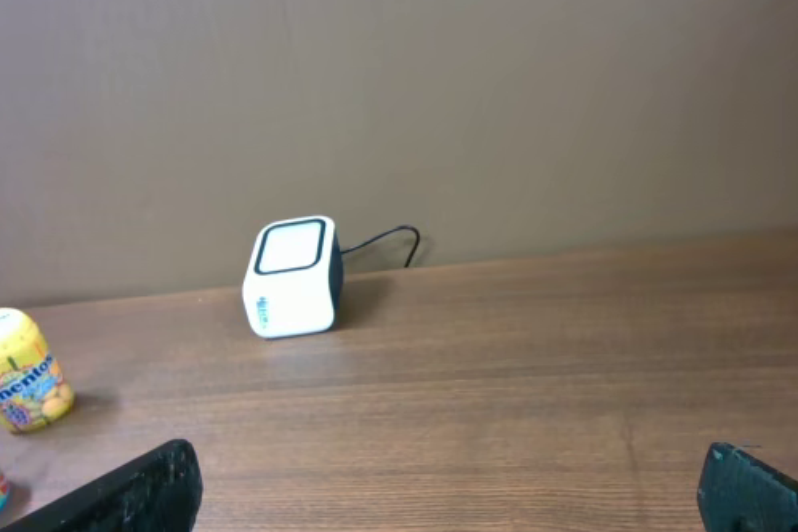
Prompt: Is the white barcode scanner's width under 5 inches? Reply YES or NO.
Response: YES

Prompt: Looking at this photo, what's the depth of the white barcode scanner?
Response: It's 20.5 inches away.

